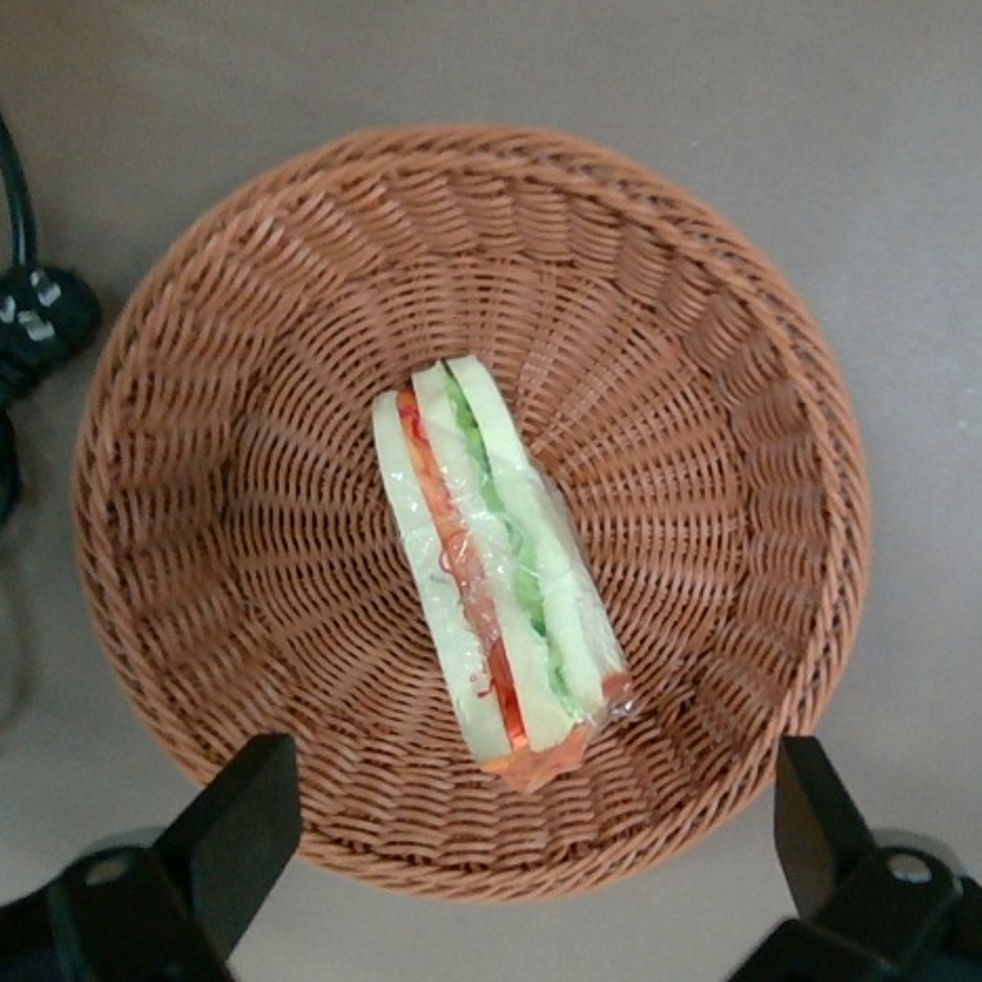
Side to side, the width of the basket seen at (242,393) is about 28.9 centimeters.
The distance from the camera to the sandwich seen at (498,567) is 25.4 centimeters.
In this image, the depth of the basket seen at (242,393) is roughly 32.9 centimeters.
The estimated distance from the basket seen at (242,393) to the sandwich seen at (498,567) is 15.0 centimeters.
